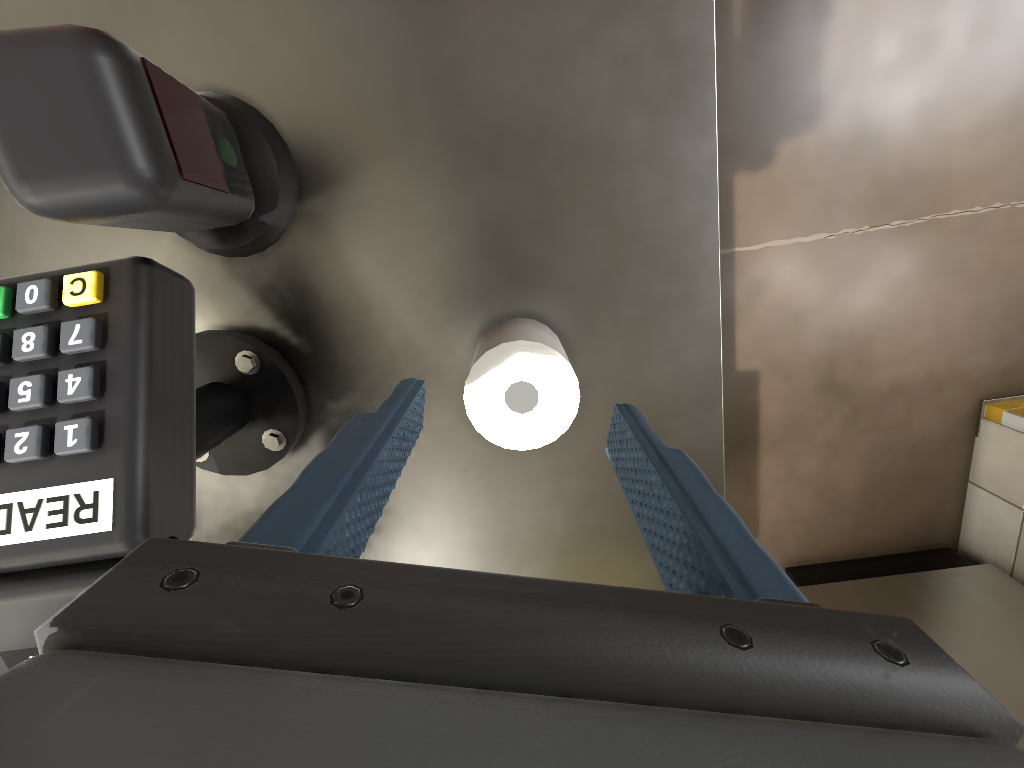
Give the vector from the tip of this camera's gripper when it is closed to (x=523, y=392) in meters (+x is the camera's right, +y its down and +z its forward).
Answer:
(0.003, -0.010, 0.025)

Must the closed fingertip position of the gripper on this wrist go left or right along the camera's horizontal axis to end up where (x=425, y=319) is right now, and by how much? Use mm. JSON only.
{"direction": "left", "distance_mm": 58}

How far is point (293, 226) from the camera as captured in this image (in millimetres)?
276

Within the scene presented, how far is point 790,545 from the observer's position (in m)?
1.358

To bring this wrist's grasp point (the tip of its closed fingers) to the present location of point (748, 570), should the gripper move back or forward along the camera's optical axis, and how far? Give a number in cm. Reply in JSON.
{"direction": "back", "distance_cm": 10.7}

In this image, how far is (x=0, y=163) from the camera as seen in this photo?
0.152m

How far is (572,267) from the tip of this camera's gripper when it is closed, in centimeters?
12.0

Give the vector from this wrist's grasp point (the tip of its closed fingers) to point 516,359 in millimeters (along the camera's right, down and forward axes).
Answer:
(0, -27, 20)

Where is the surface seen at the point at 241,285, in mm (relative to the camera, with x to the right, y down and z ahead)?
(-170, -62, 287)

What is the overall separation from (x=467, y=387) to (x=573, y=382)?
0.054 meters

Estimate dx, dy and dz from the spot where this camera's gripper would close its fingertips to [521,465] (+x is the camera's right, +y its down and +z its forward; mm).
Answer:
(4, 43, 116)

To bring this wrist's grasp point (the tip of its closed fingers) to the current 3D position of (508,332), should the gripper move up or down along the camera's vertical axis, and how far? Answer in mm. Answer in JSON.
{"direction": "up", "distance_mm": 43}

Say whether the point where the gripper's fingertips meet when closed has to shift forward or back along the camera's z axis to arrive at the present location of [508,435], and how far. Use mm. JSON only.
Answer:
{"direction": "forward", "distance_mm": 33}

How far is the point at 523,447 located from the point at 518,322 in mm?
78

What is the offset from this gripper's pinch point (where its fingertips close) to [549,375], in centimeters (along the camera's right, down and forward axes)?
(1.6, -1.9, 2.3)

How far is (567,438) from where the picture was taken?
1.040 ft

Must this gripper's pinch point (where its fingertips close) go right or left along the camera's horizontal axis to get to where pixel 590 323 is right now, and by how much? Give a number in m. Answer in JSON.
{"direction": "right", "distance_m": 0.048}

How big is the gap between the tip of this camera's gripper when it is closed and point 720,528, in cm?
10.7

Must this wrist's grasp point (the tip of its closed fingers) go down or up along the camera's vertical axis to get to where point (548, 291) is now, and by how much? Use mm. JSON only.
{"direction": "up", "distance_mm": 73}

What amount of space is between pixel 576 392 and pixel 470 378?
0.055 meters
